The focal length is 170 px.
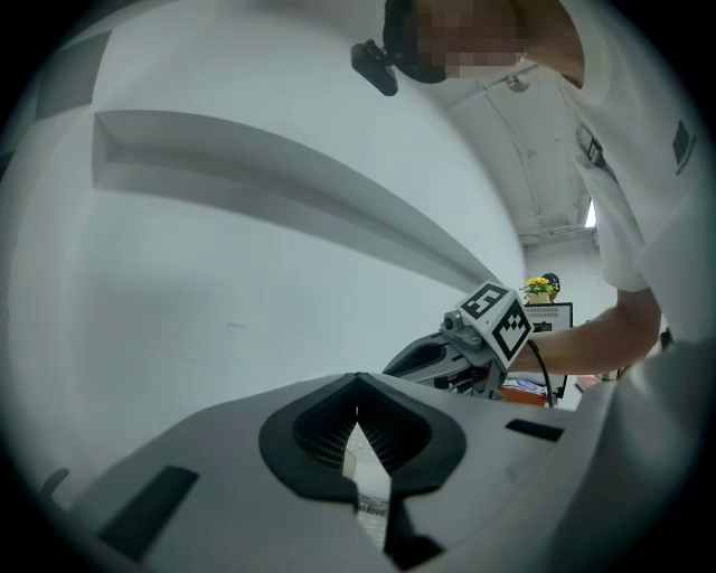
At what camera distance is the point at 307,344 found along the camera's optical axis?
0.472 metres

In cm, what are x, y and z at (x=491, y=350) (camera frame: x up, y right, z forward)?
(-7.0, 14.3, 14.6)

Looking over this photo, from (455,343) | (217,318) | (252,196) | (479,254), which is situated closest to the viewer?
(455,343)

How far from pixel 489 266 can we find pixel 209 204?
4.583ft

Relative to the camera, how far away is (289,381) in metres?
0.435

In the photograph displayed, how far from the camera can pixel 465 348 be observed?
17.2 centimetres

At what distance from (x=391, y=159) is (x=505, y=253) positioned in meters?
1.559

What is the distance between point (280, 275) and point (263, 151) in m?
0.340

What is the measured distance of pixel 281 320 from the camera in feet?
1.435

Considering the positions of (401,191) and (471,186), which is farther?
(471,186)

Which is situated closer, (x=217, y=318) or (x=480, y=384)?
(x=480, y=384)

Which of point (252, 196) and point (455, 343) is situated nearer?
point (455, 343)

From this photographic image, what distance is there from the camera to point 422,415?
5.4cm

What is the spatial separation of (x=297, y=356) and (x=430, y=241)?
71.4cm

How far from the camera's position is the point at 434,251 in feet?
2.712

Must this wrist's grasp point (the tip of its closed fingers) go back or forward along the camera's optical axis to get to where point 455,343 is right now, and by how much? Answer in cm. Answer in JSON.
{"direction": "forward", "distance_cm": 8.2}

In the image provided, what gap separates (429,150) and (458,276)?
737 millimetres

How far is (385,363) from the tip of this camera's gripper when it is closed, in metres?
0.584

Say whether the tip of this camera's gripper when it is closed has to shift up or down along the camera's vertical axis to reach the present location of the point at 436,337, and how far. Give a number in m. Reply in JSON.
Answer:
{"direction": "down", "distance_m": 0.023}

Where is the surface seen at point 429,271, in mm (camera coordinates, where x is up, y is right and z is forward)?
(72, 351, 794)

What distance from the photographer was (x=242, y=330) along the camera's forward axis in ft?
1.249

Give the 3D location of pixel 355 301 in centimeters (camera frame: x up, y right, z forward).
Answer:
(-5.3, -0.9, 56.6)

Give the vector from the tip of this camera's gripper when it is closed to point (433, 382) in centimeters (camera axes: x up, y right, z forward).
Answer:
(-5.3, 7.5, 5.3)

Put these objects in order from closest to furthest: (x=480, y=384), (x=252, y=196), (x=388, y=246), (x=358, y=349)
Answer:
(x=480, y=384)
(x=252, y=196)
(x=358, y=349)
(x=388, y=246)

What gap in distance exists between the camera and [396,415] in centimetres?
6.4

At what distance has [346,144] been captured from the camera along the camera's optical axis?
0.390 meters

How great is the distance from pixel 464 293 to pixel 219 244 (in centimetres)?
126.2
